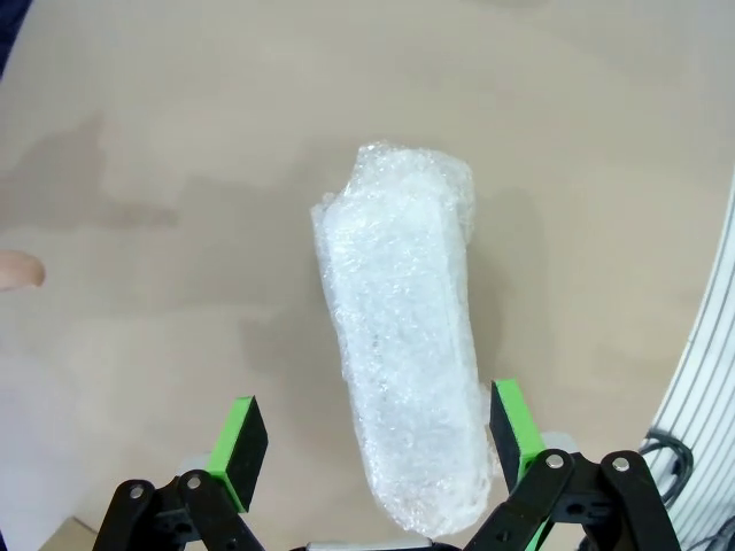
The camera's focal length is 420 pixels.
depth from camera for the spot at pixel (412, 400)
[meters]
0.173 meters.
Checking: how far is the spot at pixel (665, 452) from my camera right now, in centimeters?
39.8 centimeters.
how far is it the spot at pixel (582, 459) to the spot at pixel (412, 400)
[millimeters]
87 millimeters.
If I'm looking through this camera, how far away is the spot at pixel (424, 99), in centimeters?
22.6 centimeters.
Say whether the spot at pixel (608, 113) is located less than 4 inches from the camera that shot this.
No.
